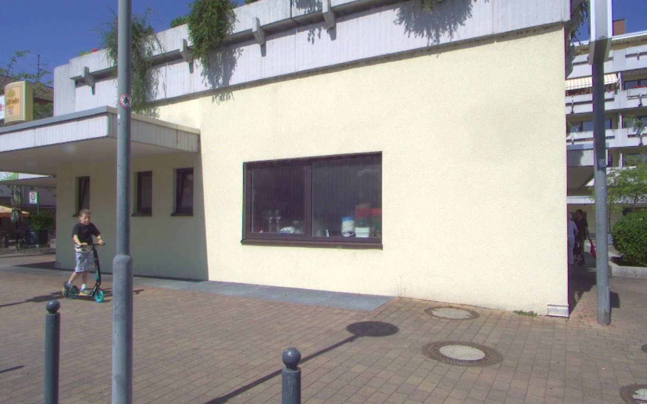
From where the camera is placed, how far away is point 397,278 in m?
6.68

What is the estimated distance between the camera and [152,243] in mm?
9496

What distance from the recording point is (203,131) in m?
8.85

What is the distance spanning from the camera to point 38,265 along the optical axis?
1168 cm

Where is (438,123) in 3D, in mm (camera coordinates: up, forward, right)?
(1181, 6483, 1797)

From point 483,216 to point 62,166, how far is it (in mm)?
10833

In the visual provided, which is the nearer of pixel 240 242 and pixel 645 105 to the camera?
pixel 240 242

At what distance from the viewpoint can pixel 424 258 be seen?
6479 millimetres

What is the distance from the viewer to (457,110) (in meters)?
6.34

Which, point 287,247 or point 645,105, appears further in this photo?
point 645,105

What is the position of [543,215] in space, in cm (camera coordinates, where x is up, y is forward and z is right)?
(-19, 573, 305)

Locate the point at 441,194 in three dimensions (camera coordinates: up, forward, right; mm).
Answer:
(110, 6421, 1826)

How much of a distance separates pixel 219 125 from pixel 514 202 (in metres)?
5.80

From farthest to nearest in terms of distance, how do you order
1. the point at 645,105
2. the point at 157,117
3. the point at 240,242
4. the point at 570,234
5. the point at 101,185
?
the point at 645,105
the point at 101,185
the point at 157,117
the point at 240,242
the point at 570,234

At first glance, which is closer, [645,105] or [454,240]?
[454,240]

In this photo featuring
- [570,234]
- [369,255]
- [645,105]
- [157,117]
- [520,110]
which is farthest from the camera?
[645,105]

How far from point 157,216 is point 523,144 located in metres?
7.56

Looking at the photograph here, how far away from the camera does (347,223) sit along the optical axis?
7357 mm

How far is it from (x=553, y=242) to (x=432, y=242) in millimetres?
1656

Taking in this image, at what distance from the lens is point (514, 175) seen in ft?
19.5

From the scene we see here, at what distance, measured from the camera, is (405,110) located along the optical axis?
6738 millimetres

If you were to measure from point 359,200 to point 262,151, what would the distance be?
2.25m

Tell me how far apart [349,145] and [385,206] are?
120 centimetres
